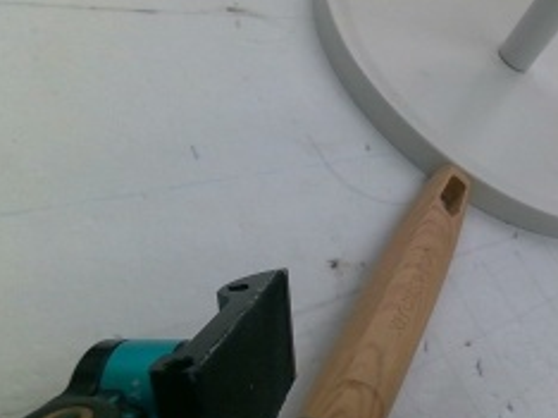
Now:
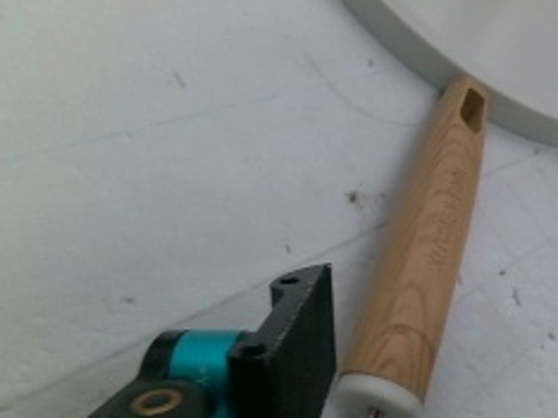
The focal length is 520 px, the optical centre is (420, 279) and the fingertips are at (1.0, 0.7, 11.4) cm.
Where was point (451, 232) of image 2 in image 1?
[416, 302]
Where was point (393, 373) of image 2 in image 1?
out of view
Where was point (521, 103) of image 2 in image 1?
[501, 191]
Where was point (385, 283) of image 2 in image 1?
[348, 341]
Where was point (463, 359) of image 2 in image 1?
out of view
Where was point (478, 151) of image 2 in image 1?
[454, 231]
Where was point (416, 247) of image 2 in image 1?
[380, 312]
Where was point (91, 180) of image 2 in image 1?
[105, 231]
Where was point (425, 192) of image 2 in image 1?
[397, 264]
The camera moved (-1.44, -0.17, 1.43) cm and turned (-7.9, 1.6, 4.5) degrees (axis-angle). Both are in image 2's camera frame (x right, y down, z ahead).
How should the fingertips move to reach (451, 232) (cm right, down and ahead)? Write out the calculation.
In image 1: (416, 302)
Lens distortion: small
Corrected for the turn = (416, 302) rotated by (7.9, -1.6, -4.5) degrees = (400, 231)
Parallax in x = 400 - 451 = -51 px
Pixels from centre = 400 - 420 = -20 px
Depth = (focal length × move right - pixels from centre × move ahead) / parallax = (520 × (-1.44) - (-20) × 1.43) / (-51) = (-748.8 - (-28.6)) / (-51) = -720.2 / (-51) = 14.1 cm
Right of the camera = (x - centre x) × depth / focal length = (451 - 420) × 14.1 / 520 = 0.8 cm
Down from the camera = (y - centre y) × depth / focal length = (232 - 279) × 14.1 / 520 = -1.3 cm
From the fingertips = (right, down, depth) - fingertips = (0.8, -1.3, 14.1) - (1.0, 0.7, 11.4) = (-0.2, -2.0, 2.7) cm
Between the fingers? no
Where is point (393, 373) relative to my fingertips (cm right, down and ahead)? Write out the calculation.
In image 1: out of view, so can't triangulate
Estimated depth ≈ 11.4 cm
Right of the camera = (x - centre x) × depth / focal length = (393 - 420) × 11.4 / 520 = -0.6 cm
Down from the camera = (y - centre y) × depth / focal length = (373 - 279) × 11.4 / 520 = 2.1 cm
From the fingertips = (right, down, depth) - fingertips = (-0.6, 2.1, 11.4) - (1.0, 0.7, 11.4) = (-1.6, 1.4, 0.0) cm
Between the fingers? maybe
